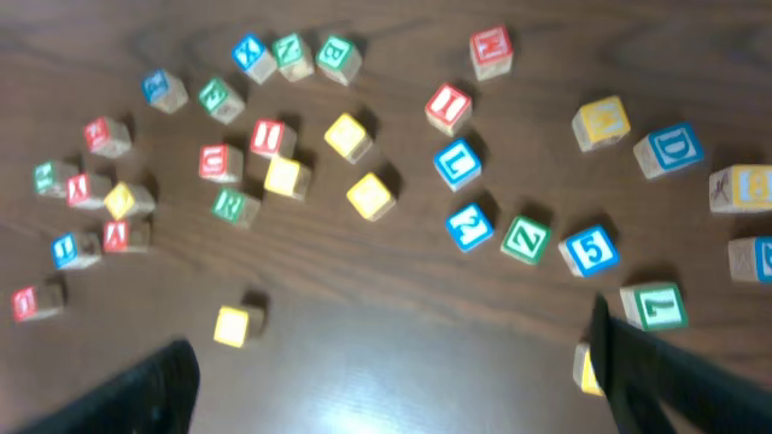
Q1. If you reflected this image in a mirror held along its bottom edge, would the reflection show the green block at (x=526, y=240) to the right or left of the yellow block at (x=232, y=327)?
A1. right

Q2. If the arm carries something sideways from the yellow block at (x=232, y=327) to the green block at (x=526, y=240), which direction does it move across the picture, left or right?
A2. right

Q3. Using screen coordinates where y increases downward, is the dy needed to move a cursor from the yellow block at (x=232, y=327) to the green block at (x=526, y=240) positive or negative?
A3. negative

